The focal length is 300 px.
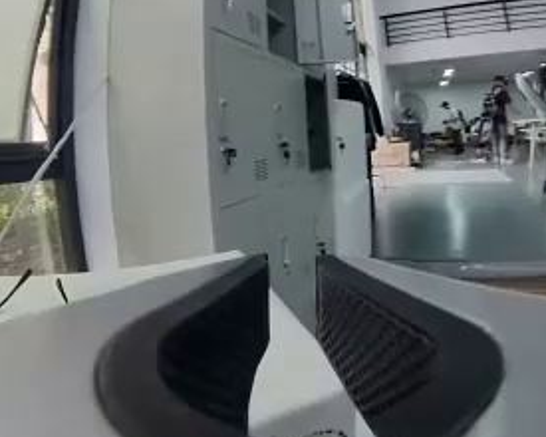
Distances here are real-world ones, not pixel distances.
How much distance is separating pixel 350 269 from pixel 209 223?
2.118ft

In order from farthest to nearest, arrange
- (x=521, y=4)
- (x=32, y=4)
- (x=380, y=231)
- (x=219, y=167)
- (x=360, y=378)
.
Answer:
(x=521, y=4) > (x=380, y=231) > (x=32, y=4) > (x=219, y=167) > (x=360, y=378)

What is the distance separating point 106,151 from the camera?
874 millimetres

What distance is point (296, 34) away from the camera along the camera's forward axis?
39.96 inches

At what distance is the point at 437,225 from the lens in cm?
231.5

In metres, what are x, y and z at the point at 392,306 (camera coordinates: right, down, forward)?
(0.029, 0.023, 0.074)

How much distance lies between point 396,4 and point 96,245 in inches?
233.62

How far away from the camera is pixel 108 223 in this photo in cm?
95.7

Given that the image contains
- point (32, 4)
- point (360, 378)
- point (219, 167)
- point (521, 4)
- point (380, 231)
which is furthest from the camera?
point (521, 4)

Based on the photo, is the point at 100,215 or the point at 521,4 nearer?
the point at 100,215

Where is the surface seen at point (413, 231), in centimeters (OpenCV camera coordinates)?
(109.0, 14.5, 228.0)

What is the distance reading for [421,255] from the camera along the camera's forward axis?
1.911 m

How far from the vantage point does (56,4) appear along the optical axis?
0.788 metres

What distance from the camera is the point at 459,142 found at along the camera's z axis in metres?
4.608

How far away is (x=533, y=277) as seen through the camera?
4.706 ft

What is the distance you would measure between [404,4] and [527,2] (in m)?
2.344

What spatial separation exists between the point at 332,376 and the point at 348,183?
1411mm

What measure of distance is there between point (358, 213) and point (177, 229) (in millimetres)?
1152

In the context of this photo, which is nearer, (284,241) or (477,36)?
(284,241)

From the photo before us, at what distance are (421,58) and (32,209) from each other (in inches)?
226.98

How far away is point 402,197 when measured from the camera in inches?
124.49

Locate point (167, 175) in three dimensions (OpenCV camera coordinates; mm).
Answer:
(-271, -100, 754)

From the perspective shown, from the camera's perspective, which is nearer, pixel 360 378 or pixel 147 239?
pixel 360 378
